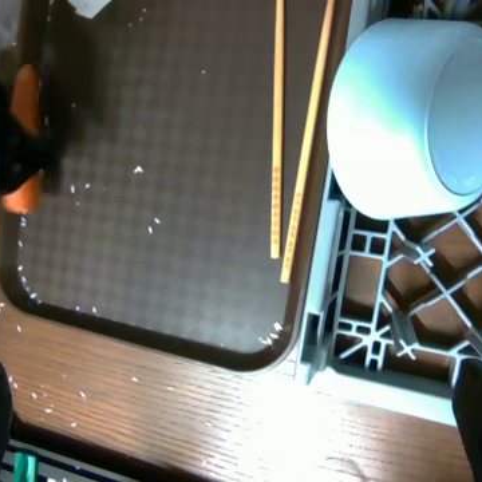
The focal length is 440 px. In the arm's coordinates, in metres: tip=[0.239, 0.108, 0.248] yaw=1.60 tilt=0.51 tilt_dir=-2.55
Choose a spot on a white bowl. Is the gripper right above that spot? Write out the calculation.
White bowl: pixel (417, 113)
Going straight down, the gripper lands at: (319, 299)
Offset right in the image ≈ 0.049 m
Offset up in the image ≈ 0.096 m
Image right, in the arm's axes = (cos(yaw), sin(yaw)) = (cos(1.60), sin(1.60)) = (-0.029, 1.000)
Image up, in the arm's axes = (-sin(yaw), cos(yaw)) = (-1.000, -0.029)
Move = offset right × image right + offset up × image up = 0.049 × (-0.029, 1.000) + 0.096 × (-1.000, -0.029) = (-0.097, 0.046) m
Target = tip + move = (0.239, 0.108) + (-0.097, 0.046) = (0.142, 0.154) m
Length of the move = √((-0.097)² + 0.046²) = 0.107 m
Lined up (within 0.02 m)? 0.107 ≥ 0.02, so no
